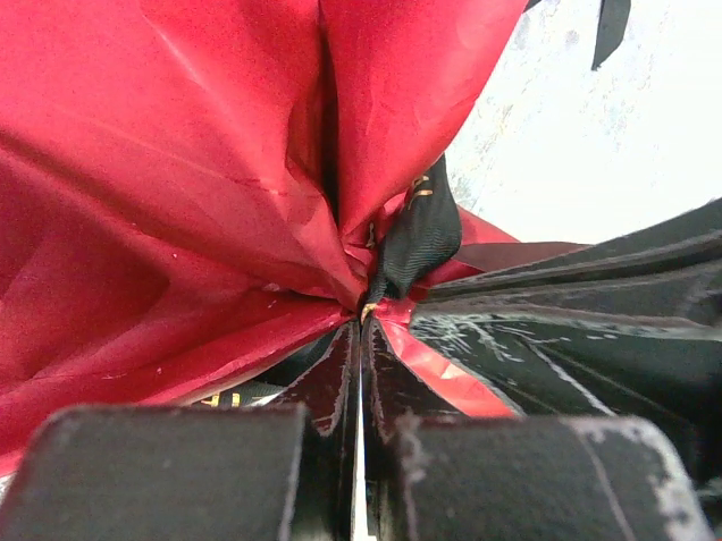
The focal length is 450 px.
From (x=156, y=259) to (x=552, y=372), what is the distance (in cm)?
11.4

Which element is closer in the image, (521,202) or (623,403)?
(623,403)

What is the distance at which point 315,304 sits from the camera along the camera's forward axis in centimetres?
14.3

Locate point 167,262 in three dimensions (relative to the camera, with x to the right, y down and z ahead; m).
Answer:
(-0.057, -0.002, 0.132)

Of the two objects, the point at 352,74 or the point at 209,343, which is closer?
the point at 352,74

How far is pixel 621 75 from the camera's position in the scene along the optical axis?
0.930ft

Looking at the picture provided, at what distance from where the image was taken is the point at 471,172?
0.233 metres

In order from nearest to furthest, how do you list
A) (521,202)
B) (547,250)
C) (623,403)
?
(623,403) < (547,250) < (521,202)

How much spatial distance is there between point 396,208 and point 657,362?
8.1 cm

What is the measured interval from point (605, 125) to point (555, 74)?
0.188ft

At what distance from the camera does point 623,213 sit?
306 mm

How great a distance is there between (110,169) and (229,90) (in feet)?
0.122

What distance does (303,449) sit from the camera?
0.120ft

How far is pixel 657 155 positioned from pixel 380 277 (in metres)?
0.289

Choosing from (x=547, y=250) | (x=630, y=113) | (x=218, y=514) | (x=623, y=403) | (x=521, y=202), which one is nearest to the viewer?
(x=218, y=514)

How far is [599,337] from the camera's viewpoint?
3.76 inches

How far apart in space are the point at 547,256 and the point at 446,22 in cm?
7.2

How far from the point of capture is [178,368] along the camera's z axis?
0.132 metres

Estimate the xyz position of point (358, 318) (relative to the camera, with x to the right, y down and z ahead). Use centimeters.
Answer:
(-0.1, 1.5, 14.1)

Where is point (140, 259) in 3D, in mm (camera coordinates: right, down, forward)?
(-64, -3, 130)

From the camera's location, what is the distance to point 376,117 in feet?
0.370

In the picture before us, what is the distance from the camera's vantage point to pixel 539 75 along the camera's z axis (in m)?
0.248
